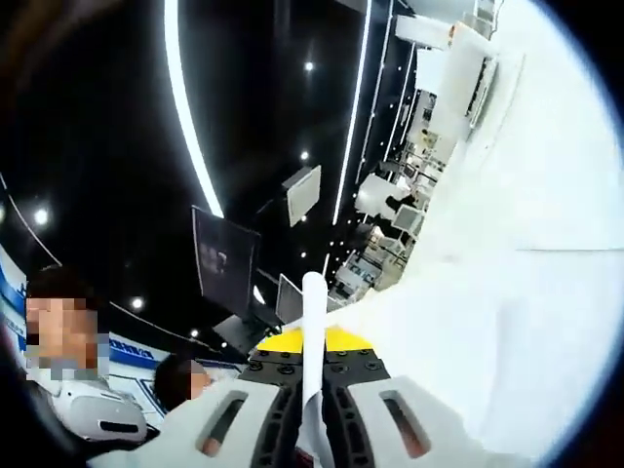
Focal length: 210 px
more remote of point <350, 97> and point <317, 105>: point <350, 97>
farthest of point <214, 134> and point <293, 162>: point <293, 162>
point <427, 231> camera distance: 2 feet
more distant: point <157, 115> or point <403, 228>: point <403, 228>
